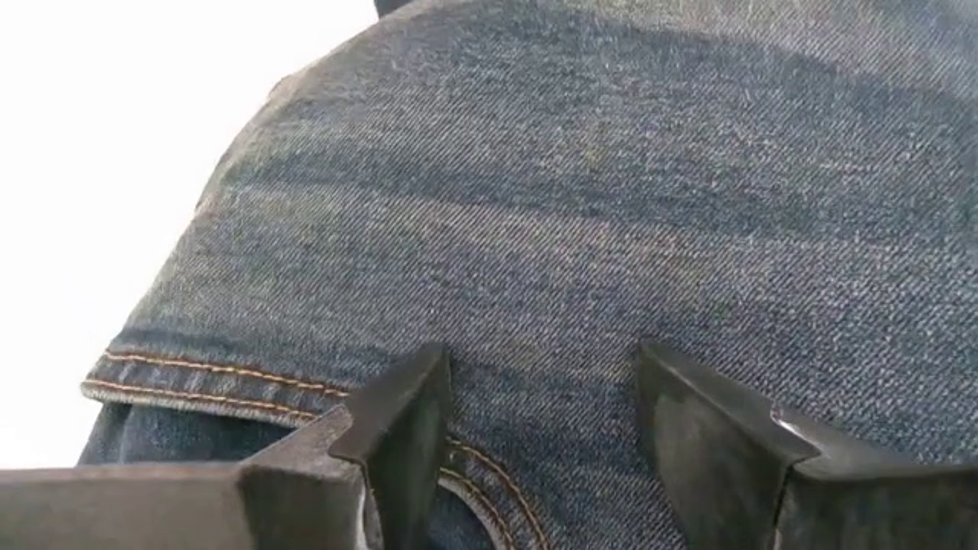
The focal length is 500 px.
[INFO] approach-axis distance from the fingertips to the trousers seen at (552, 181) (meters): 0.030
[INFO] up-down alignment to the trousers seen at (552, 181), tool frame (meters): 0.036 up
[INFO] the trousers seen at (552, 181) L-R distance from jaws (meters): 0.005 right
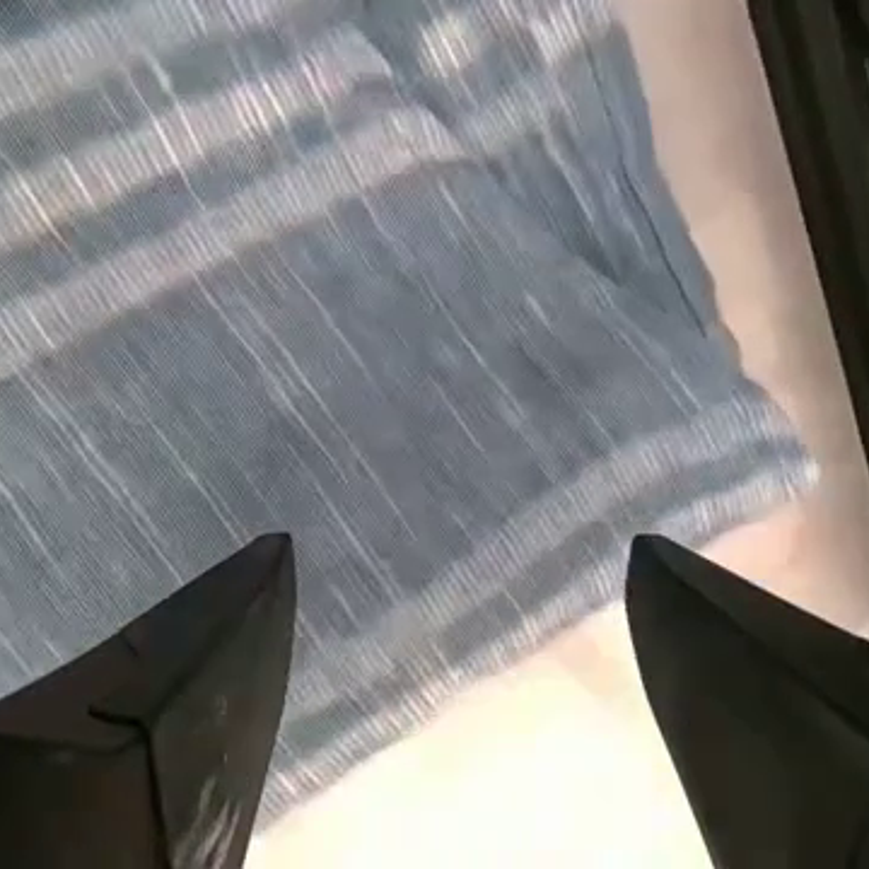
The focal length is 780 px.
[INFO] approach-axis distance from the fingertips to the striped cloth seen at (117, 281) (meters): 0.042
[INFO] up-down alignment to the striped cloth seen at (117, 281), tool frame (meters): 0.033 up
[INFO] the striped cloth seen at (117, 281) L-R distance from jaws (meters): 0.058 left
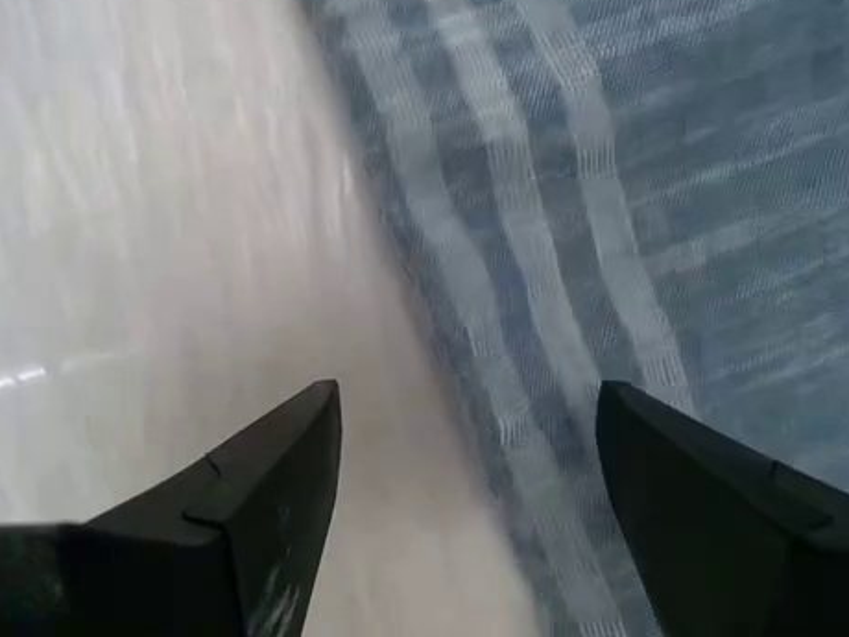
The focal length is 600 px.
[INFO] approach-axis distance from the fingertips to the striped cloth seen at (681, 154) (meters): 0.021
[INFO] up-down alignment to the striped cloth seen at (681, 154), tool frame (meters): 0.043 up
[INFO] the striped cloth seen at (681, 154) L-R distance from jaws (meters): 0.040 right
